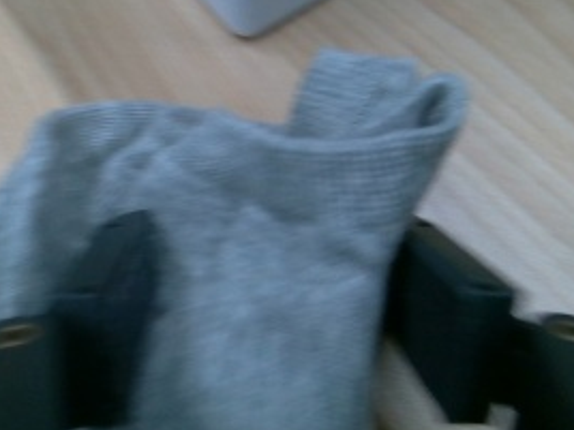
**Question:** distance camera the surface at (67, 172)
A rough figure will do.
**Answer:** 0.09 metres

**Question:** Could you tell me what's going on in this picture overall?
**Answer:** A soft, grey-blue knitted fabric item, possibly a sock, sits between the dark fingers of a gripper. Beneath it is a pale, wood-grained surface, and part of a smooth greyish object shows at the top edge. The whole view is rather blurry.

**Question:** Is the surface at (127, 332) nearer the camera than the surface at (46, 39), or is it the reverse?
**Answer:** The surface at (127, 332)

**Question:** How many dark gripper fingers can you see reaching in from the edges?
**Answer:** Two gripper fingers.

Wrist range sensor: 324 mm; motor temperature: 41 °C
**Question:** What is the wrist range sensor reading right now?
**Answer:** The wrist range sensor reads 324 mm.

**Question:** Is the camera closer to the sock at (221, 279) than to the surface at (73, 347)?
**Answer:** No

